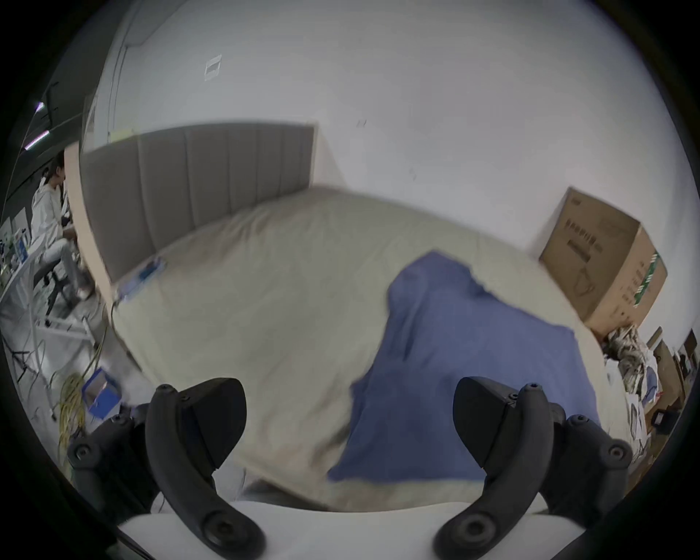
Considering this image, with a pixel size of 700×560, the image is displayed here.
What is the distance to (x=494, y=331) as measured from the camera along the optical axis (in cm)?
38.6

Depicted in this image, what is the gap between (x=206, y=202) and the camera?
1.806 ft

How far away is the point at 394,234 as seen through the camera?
69.7 centimetres

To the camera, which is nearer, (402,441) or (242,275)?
(402,441)

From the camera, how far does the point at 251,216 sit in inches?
26.64

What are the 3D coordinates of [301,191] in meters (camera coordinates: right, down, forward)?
(-0.264, -0.481, 1.024)

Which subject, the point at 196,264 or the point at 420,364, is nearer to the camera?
the point at 420,364

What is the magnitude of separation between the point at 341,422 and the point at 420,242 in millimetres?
611

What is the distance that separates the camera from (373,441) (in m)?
0.201

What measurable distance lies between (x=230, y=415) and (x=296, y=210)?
79.0 centimetres

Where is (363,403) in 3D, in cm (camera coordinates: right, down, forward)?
(1.7, 16.5, 24.7)

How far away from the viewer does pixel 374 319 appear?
0.377 metres

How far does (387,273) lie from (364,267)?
0.056 meters

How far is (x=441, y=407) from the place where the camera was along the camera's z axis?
24.9cm

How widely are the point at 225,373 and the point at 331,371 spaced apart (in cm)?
15.8

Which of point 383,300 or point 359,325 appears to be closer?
point 359,325

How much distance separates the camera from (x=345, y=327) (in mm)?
353
